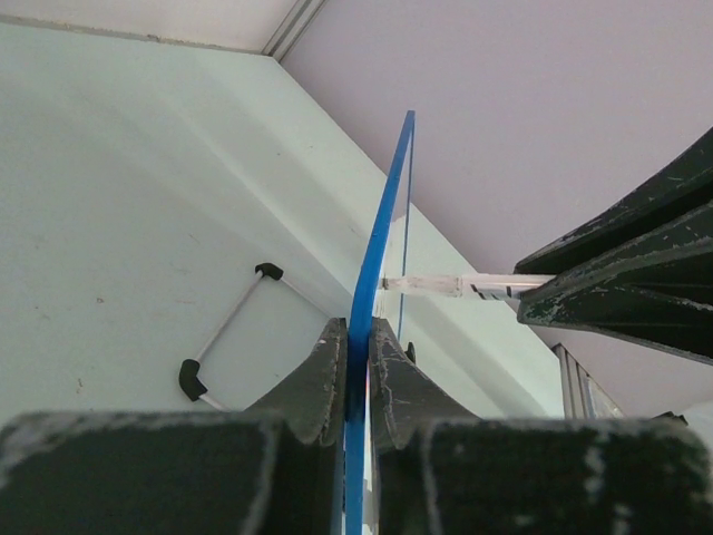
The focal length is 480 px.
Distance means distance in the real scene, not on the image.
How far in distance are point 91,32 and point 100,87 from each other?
3.80 inches

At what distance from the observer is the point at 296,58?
2.738 ft

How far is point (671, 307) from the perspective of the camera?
16.6 cm

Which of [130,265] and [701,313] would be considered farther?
[130,265]

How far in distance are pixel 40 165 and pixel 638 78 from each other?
2.455 ft

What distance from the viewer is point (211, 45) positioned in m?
0.677

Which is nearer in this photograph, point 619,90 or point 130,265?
point 130,265

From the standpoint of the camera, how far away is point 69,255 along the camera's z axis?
0.297 meters

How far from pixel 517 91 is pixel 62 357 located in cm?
70.9

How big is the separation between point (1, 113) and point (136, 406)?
232 mm

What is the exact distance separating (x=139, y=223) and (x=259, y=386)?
14.8cm

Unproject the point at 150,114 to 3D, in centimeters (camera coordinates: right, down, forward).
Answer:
(-19.5, -14.5, 45.6)

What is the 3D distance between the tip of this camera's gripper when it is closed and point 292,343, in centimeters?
24.2

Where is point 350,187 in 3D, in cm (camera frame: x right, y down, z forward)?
(-0.8, -11.1, 67.1)

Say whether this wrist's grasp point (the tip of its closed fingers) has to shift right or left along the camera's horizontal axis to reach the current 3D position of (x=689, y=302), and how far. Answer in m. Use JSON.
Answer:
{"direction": "right", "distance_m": 0.111}

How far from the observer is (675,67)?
66.4 centimetres

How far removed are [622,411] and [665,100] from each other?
538mm

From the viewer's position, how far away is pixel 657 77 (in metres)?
0.675

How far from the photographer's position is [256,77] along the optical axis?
0.701 metres

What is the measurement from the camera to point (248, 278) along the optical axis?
0.399 meters

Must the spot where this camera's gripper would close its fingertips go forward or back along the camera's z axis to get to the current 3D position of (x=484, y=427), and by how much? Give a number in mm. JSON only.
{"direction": "back", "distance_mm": 115}

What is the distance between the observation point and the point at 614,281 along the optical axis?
0.537 feet

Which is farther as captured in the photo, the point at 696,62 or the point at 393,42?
the point at 393,42

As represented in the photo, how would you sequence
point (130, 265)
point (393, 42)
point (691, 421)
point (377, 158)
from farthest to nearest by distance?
1. point (377, 158)
2. point (393, 42)
3. point (691, 421)
4. point (130, 265)

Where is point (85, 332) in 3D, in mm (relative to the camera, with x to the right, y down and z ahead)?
(-153, 37, 271)

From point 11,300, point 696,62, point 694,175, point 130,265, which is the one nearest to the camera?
point 694,175

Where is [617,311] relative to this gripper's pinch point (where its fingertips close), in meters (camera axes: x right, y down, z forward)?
(0.094, -0.003, 0.023)
